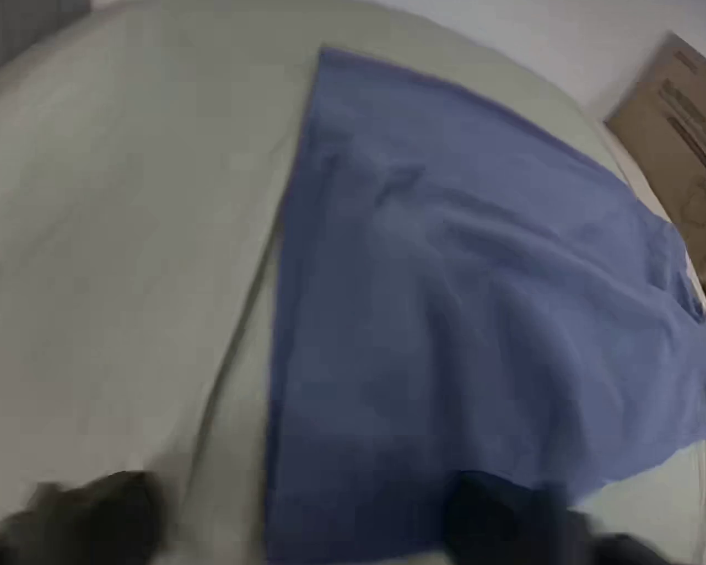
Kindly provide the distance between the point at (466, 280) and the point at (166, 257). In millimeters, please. 139
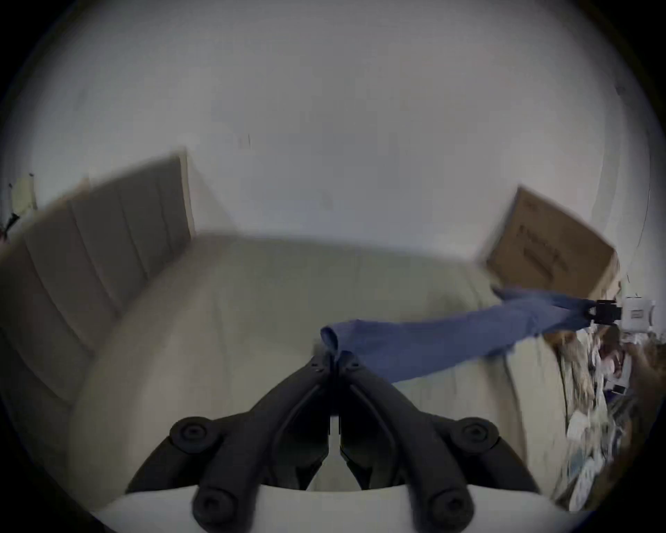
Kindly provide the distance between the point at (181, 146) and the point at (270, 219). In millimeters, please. 495
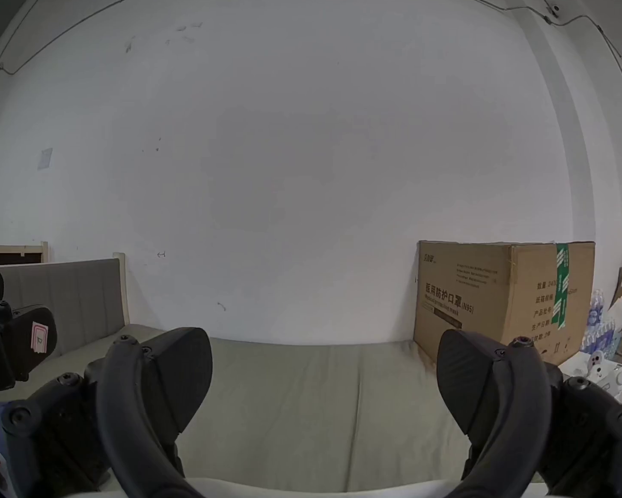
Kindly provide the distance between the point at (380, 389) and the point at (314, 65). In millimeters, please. 1465
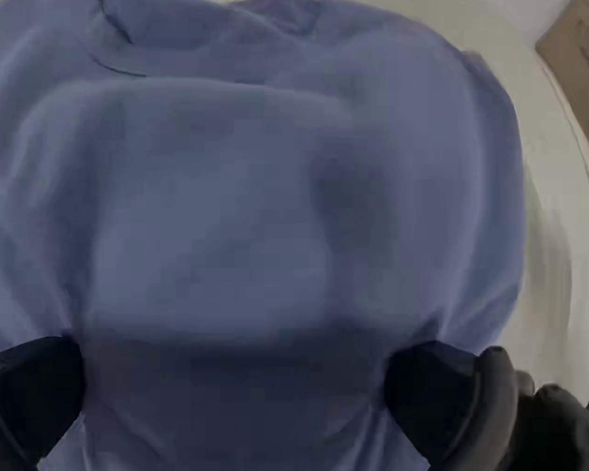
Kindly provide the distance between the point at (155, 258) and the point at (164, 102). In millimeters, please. 53
